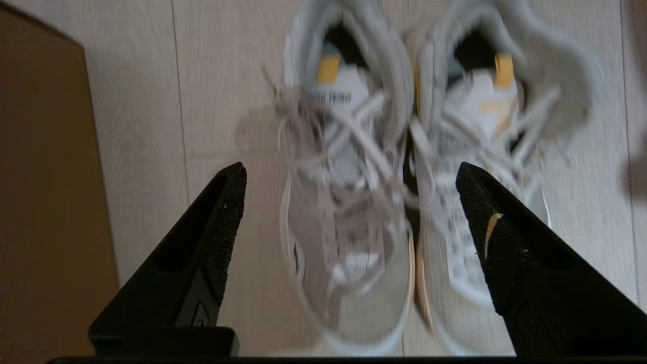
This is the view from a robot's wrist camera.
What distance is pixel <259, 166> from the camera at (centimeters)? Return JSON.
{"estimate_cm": 34.5}
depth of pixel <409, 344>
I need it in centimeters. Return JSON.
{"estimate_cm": 32.8}
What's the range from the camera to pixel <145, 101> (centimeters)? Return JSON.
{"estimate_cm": 35.9}
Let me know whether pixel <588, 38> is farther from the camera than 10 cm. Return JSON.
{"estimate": true}
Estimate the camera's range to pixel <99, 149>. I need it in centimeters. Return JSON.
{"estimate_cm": 36.6}
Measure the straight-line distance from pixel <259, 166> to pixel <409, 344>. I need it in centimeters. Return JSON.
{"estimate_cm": 23.9}
